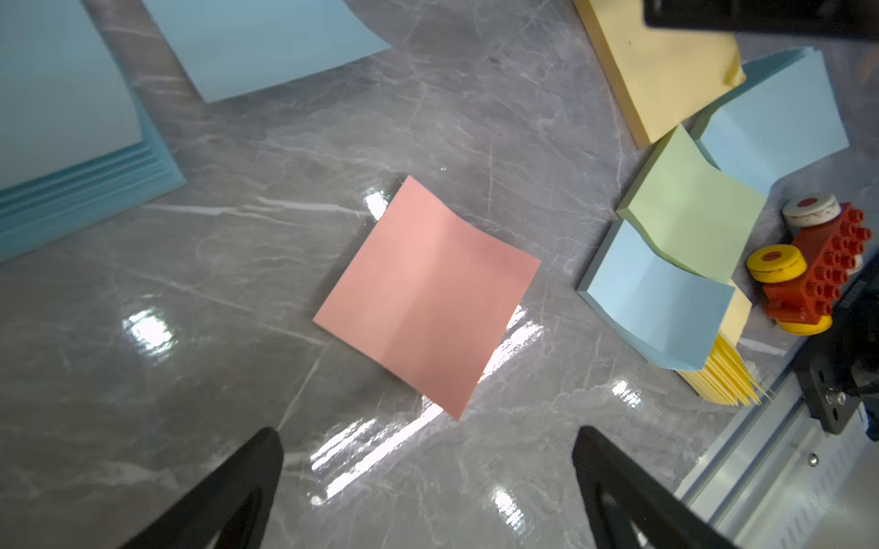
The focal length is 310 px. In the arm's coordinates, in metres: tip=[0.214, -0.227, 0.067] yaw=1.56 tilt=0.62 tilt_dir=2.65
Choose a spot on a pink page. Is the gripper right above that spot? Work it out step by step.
Pink page: pixel (425, 296)
Spot straight below the gripper: (393, 390)
Offset right in the image ≈ 0.014 m
Offset up in the image ≈ 0.042 m
Image right, in the arm's axes = (cos(yaw), sin(yaw)) = (cos(1.56), sin(1.56)) = (0.011, 1.000)
Image up, in the arm's axes = (-sin(yaw), cos(yaw)) = (-1.000, 0.011)
Move = offset right * image right + offset up * image up = 0.014 * (0.011, 1.000) + 0.042 * (-1.000, 0.011) = (-0.042, 0.014) m
Goal = tip + move = (0.214, -0.227) + (-0.042, 0.014) = (0.172, -0.213) m
Distance to move = sqrt((-0.042)^2 + 0.014^2) = 0.044 m
Lined up (within 0.02 m)? 0.044 >= 0.02, so no
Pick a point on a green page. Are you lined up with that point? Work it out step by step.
Green page: pixel (691, 210)
Spot straight below the gripper: (393, 390)
Offset right in the image ≈ 0.195 m
Offset up in the image ≈ 0.094 m
Image right, in the arm's axes = (cos(yaw), sin(yaw)) = (cos(1.56), sin(1.56)) = (0.011, 1.000)
Image up, in the arm's axes = (-sin(yaw), cos(yaw)) = (-1.000, 0.011)
Move = offset right * image right + offset up * image up = 0.195 * (0.011, 1.000) + 0.094 * (-1.000, 0.011) = (-0.092, 0.196) m
Goal = tip + move = (0.214, -0.227) + (-0.092, 0.196) = (0.122, -0.031) m
Distance to move = sqrt((-0.092)^2 + 0.196^2) = 0.217 m
Lined up (within 0.02 m)? 0.217 >= 0.02, so no
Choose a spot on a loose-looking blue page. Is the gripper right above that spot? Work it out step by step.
Loose-looking blue page: pixel (664, 305)
Spot straight below the gripper: (393, 390)
Offset right in the image ≈ 0.162 m
Offset up in the image ≈ 0.036 m
Image right, in the arm's axes = (cos(yaw), sin(yaw)) = (cos(1.56), sin(1.56)) = (0.011, 1.000)
Image up, in the arm's axes = (-sin(yaw), cos(yaw)) = (-1.000, 0.011)
Move = offset right * image right + offset up * image up = 0.162 * (0.011, 1.000) + 0.036 * (-1.000, 0.011) = (-0.034, 0.162) m
Goal = tip + move = (0.214, -0.227) + (-0.034, 0.162) = (0.180, -0.065) m
Distance to move = sqrt((-0.034)^2 + 0.162^2) = 0.166 m
Lined up (within 0.02 m)? 0.166 >= 0.02, so no
